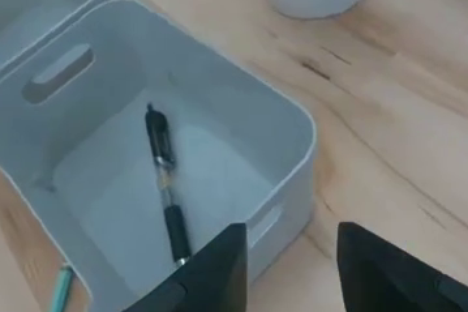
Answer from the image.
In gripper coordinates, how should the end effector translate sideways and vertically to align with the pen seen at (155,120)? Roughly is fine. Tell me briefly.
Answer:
You'd move 82 mm left and 25 mm down.
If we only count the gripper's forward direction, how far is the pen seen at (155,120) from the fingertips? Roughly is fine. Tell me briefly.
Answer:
Close to 212 mm.
